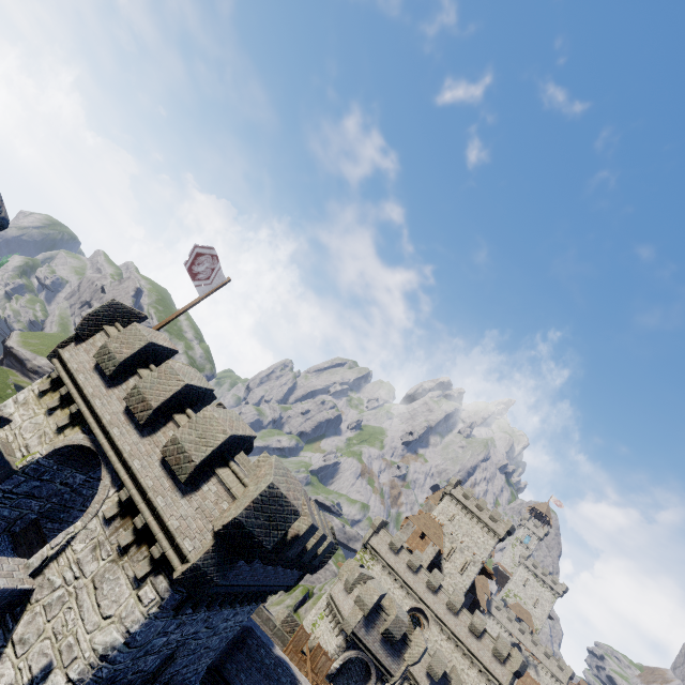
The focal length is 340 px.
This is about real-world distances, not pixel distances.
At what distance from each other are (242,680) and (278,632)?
470cm

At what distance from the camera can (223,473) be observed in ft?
31.9

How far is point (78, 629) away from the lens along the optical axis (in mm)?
8359

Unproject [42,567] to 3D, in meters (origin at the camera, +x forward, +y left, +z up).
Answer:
(9.18, 8.05, -6.04)

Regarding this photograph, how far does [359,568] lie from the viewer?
29531 millimetres

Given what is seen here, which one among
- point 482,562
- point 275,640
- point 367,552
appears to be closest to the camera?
point 275,640

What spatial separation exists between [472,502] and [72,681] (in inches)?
2408

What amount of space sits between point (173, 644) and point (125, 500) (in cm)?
496

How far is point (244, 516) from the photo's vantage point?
8641mm

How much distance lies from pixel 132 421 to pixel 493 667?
4902 centimetres

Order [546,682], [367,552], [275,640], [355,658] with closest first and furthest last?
[275,640] < [355,658] < [367,552] < [546,682]

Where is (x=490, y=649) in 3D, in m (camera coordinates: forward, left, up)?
(38.84, -16.81, -34.78)

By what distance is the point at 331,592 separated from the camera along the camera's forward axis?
100.0 feet

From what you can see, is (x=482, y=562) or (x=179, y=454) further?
(x=482, y=562)

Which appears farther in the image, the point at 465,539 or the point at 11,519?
the point at 465,539

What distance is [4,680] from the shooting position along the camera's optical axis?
794 centimetres

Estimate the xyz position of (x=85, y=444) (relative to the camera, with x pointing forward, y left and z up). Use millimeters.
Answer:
(11102, 8344, -3313)

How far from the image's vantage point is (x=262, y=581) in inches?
482

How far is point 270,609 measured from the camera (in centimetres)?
4159

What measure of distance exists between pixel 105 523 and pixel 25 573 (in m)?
1.98

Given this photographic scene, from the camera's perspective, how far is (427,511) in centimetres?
7031

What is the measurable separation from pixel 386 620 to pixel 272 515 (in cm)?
2483

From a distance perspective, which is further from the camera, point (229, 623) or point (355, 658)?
point (355, 658)
